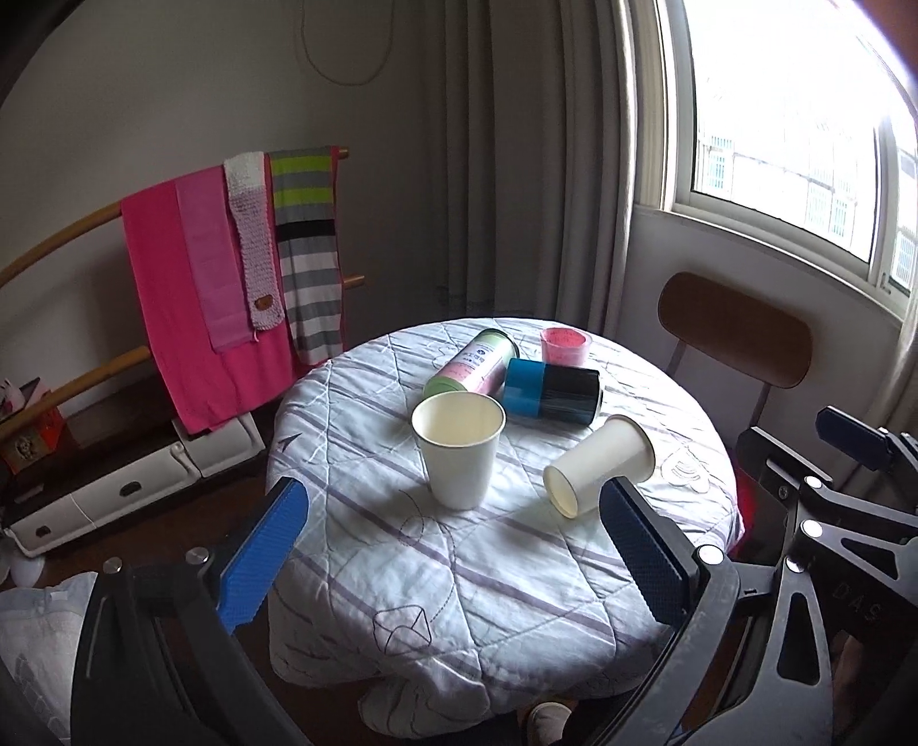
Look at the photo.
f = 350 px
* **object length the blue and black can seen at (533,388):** 11.2 centimetres.
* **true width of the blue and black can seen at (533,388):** 6.1 centimetres.
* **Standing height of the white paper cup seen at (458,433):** 8.2 centimetres.
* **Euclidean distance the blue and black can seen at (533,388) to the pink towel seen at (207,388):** 104.4 centimetres.
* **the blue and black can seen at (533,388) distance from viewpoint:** 38.6 centimetres.
